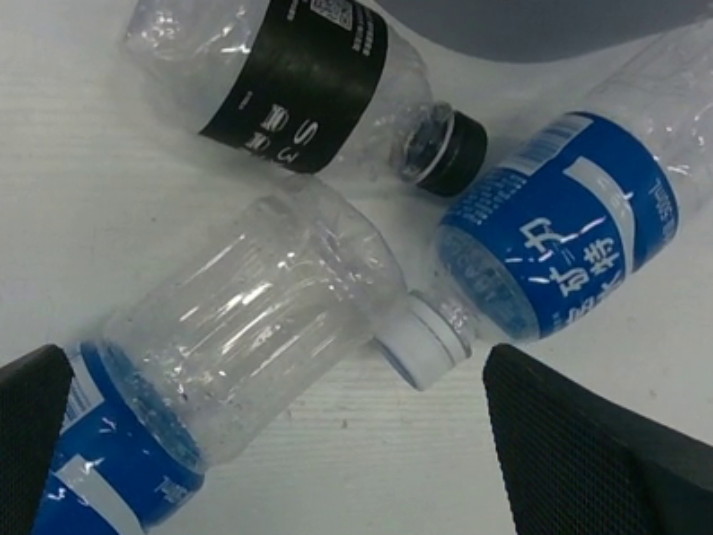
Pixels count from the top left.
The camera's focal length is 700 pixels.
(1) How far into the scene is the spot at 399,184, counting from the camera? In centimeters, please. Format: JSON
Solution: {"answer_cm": 29.0}
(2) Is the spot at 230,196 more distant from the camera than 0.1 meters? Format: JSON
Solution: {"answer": true}
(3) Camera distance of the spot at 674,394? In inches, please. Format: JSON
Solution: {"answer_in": 13.0}
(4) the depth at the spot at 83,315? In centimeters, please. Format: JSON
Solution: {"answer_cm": 25.9}
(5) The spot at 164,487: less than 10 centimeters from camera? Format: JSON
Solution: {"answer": false}
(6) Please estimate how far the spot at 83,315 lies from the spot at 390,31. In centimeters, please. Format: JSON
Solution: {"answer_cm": 15.2}
